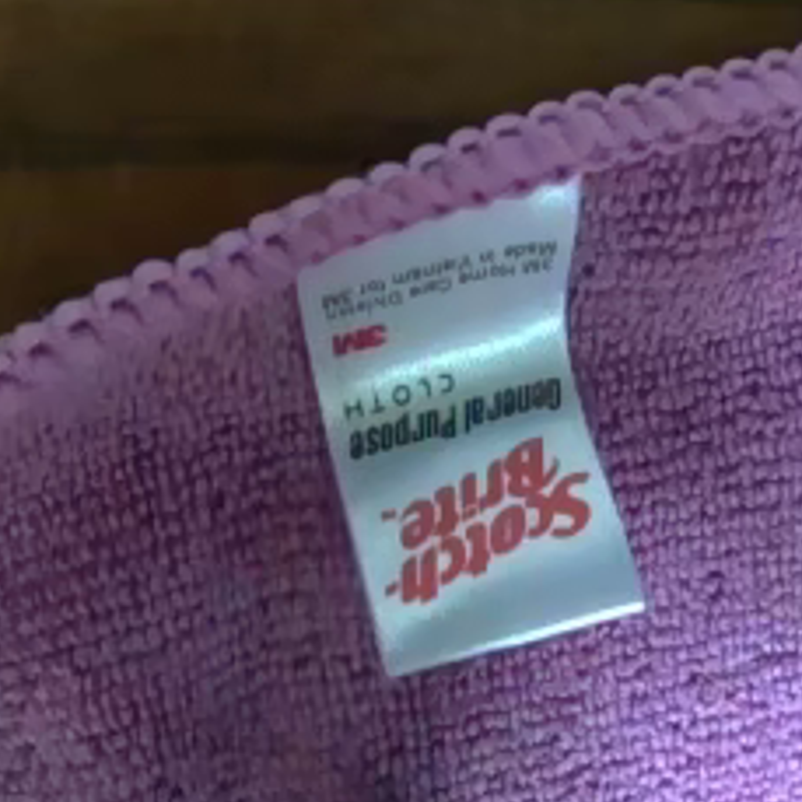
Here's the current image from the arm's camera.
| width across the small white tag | 20 millimeters |
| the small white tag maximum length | 36 millimeters |
